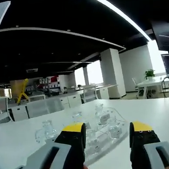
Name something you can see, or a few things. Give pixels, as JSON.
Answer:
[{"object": "clear rack", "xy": [108, 140]}]

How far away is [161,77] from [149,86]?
0.781m

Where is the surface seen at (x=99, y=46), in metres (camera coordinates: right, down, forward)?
(0.666, -1.855, 4.130)

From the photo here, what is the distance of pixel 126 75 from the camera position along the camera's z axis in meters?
5.064

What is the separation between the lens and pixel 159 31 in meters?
0.531

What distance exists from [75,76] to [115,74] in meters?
2.747

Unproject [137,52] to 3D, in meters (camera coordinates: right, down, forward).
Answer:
(2.919, -1.793, 4.249)

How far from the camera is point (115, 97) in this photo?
4240 mm

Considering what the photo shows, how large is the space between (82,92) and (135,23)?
2761 mm

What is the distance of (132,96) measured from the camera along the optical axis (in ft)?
12.848

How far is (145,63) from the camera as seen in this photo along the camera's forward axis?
13.017 feet

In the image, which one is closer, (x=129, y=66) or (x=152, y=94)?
(x=152, y=94)

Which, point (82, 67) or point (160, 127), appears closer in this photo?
point (160, 127)

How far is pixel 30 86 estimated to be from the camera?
5.617 metres

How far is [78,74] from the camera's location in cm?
586.9

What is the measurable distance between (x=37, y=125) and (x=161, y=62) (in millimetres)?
5071

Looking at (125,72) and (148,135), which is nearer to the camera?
(148,135)

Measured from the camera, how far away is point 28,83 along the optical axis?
5.584 metres
